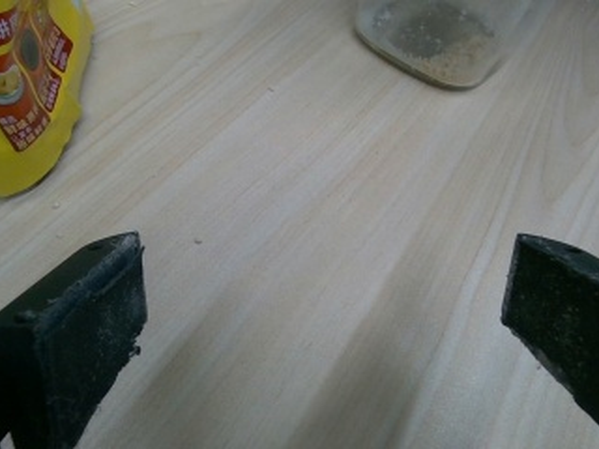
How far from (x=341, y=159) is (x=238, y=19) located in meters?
0.096

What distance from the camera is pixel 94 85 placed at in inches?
6.34

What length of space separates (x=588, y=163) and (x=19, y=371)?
206 mm

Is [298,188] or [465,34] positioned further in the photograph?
[465,34]

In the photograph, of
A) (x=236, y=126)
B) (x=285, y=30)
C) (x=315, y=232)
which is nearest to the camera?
(x=315, y=232)

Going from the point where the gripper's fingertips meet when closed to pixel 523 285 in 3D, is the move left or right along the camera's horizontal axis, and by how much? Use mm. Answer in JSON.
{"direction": "right", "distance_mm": 37}

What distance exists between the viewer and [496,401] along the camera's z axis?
117mm

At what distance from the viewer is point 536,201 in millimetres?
159

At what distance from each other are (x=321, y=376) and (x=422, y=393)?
2.9 centimetres

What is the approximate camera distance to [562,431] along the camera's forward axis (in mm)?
115

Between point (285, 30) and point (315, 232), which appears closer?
point (315, 232)

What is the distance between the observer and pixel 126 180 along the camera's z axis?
5.50 inches

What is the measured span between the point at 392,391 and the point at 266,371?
0.117 ft

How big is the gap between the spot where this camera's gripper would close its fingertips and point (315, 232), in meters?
0.025

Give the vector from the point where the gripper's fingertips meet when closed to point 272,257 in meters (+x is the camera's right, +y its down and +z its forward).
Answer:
(-0.015, 0.003, 0.018)

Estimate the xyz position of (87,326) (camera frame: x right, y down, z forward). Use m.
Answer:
(-0.036, 0.017, 0.068)

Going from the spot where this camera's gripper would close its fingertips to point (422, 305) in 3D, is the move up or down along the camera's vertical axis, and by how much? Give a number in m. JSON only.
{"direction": "down", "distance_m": 0.018}

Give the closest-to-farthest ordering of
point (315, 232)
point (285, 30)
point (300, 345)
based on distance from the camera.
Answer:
point (300, 345)
point (315, 232)
point (285, 30)

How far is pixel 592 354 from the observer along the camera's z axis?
68 millimetres

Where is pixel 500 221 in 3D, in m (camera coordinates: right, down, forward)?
(0.074, -0.001, 0.152)

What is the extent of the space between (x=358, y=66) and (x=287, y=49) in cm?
3.4

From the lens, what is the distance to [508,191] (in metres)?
0.160

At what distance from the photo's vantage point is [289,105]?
6.66 inches

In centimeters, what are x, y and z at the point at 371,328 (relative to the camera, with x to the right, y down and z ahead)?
(2.2, 3.2, 12.4)

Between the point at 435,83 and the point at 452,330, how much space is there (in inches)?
4.63

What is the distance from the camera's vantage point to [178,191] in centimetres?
14.0

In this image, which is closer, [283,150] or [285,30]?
[283,150]
